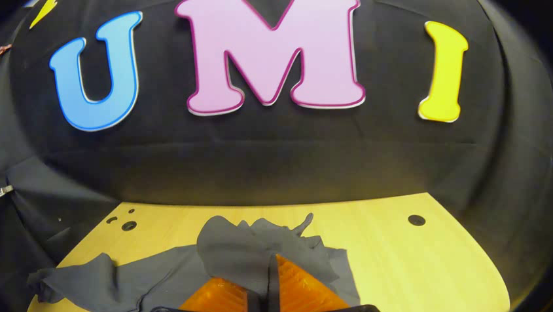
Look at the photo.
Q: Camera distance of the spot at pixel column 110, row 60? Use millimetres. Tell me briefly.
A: Along the camera's viewing axis, the spot at pixel column 110, row 60 is 293 millimeters out.
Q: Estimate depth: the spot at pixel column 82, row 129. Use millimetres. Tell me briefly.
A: The distance from the camera to the spot at pixel column 82, row 129 is 370 millimeters.
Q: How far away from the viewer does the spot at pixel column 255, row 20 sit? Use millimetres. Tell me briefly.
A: The spot at pixel column 255, row 20 is at a depth of 315 millimeters.
